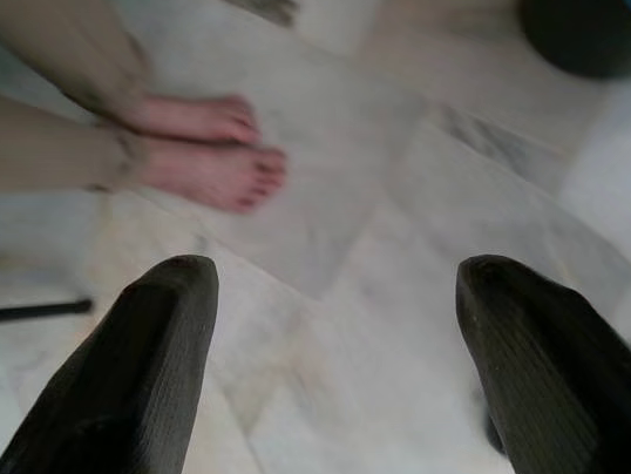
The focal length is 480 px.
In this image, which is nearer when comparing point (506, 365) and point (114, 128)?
point (506, 365)

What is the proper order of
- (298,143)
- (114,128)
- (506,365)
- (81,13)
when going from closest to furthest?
(506,365) < (81,13) < (114,128) < (298,143)

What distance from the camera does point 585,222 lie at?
0.598m

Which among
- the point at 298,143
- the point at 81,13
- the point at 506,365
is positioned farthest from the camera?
the point at 298,143

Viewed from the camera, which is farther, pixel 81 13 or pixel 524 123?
pixel 524 123

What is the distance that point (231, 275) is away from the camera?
0.662 m

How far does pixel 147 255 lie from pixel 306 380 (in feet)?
0.980

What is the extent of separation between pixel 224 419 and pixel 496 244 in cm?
43.5

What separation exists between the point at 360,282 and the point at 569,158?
0.312 m

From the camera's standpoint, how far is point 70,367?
6.2cm

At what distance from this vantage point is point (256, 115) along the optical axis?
679 millimetres

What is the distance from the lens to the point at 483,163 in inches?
24.57

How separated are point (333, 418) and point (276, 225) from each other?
0.888 feet

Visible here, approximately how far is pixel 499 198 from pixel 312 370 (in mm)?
335

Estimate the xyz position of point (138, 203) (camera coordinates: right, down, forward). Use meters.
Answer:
(-0.270, -0.051, 0.707)

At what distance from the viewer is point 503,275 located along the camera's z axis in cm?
8.4

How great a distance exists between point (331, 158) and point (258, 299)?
0.221 metres

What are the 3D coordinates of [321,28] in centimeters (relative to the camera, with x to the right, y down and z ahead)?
(0.9, -30.3, 68.0)

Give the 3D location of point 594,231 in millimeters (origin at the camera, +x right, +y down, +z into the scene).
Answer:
(350, -7, 596)

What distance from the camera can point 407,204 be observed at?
63.3cm

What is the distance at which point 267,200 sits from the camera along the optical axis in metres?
0.662

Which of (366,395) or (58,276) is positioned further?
(58,276)

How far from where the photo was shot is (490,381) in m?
0.086
